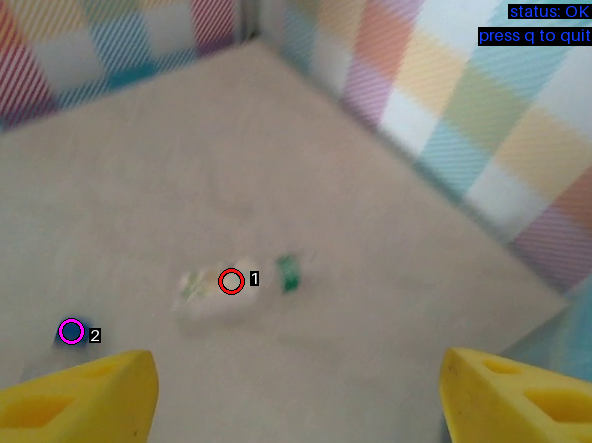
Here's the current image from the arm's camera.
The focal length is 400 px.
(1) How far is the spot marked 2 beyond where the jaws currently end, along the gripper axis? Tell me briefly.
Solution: Close to 229 mm.
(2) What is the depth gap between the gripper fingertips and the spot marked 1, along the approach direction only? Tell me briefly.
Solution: About 266 mm.
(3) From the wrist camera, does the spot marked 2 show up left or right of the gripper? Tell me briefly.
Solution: Left, as far as I can tell.
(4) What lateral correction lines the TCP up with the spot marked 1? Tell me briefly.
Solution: It comes to 64 mm to the left.
